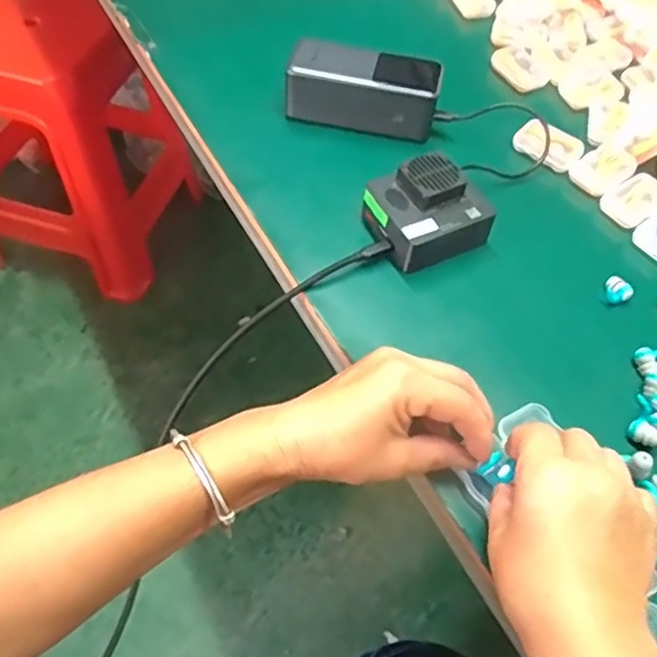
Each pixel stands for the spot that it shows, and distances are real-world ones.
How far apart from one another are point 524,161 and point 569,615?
0.40 metres

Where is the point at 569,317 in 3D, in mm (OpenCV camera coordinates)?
(176, -8, 460)

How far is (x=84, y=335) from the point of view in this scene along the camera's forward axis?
1.30m

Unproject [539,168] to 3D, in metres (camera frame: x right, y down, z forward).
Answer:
(0.183, -0.139, 0.546)

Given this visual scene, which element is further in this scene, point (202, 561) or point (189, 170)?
point (189, 170)

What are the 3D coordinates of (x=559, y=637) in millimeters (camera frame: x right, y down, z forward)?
(96, 128, 260)

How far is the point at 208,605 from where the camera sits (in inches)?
39.90

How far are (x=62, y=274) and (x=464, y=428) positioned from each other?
1221mm

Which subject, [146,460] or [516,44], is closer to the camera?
[146,460]

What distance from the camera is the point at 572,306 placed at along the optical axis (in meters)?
0.47

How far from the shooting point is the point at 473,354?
43.9 cm

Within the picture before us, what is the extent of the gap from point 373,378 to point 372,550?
0.83 meters

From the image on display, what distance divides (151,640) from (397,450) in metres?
0.83

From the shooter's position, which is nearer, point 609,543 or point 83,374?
point 609,543

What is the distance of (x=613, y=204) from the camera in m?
0.52

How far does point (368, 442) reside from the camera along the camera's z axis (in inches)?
12.83

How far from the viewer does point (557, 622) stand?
0.864ft

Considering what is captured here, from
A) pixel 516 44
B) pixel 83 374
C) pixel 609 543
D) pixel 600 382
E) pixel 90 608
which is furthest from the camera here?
pixel 83 374

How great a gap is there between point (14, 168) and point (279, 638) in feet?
4.09

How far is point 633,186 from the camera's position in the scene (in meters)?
0.52

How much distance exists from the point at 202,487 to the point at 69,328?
3.663 feet

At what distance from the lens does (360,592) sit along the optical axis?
104.7 centimetres

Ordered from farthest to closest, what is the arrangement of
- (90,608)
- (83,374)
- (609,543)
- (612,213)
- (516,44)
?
(83,374), (516,44), (612,213), (90,608), (609,543)
